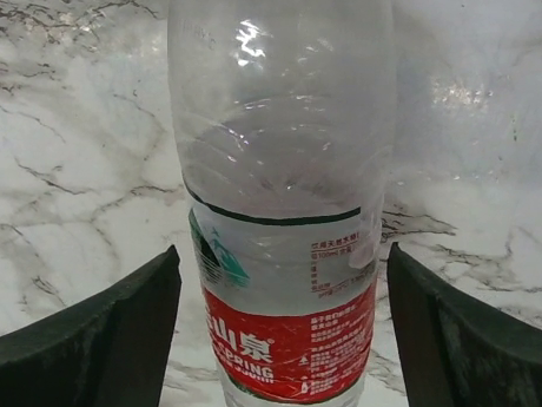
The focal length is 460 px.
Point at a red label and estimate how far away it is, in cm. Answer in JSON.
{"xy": [308, 358], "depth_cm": 14.5}
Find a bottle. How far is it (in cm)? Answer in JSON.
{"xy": [282, 71], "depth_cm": 10.7}
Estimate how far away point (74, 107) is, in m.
0.177
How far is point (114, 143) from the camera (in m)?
0.185
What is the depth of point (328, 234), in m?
0.119
